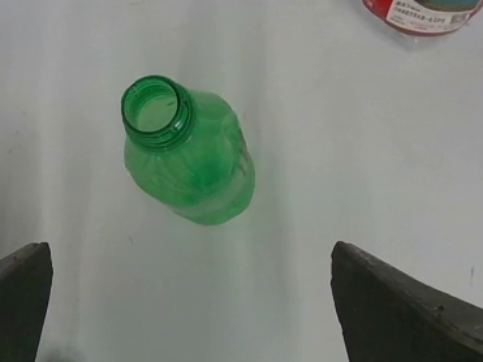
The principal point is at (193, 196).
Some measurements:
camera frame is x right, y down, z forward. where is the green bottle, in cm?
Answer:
(-0.3, -1.8, 21.9)
